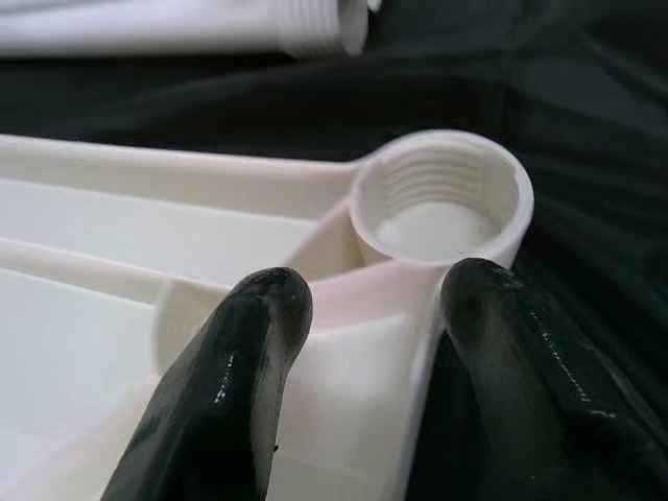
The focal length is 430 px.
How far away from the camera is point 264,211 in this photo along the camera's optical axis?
18.3cm

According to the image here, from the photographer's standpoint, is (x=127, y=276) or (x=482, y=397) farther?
(x=127, y=276)

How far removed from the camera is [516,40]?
21.3 centimetres

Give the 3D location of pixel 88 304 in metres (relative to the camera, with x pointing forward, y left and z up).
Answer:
(0.172, 0.102, -0.021)

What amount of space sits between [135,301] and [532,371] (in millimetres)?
148

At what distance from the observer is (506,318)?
0.237 feet

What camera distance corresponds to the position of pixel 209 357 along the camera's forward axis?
0.06m

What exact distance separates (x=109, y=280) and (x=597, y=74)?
231 millimetres

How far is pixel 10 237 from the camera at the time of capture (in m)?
0.20

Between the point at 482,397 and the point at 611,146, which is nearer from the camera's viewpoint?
the point at 482,397

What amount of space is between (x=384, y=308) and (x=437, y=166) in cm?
5.5

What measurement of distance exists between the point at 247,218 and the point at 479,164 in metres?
0.10

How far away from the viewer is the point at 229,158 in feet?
0.62

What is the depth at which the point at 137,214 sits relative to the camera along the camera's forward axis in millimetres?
200

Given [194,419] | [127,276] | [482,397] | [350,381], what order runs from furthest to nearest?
[127,276] > [350,381] > [482,397] > [194,419]

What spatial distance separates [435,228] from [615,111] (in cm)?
10.1

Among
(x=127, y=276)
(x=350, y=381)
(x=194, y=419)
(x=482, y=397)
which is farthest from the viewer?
(x=127, y=276)

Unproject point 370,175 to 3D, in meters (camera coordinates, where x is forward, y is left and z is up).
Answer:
(0.149, -0.011, 0.027)

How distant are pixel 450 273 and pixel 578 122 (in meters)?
0.12

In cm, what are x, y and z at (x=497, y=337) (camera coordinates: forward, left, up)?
(7.5, -2.8, -1.5)

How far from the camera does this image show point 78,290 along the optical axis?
17.7 centimetres

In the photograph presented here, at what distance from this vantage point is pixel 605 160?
163 millimetres
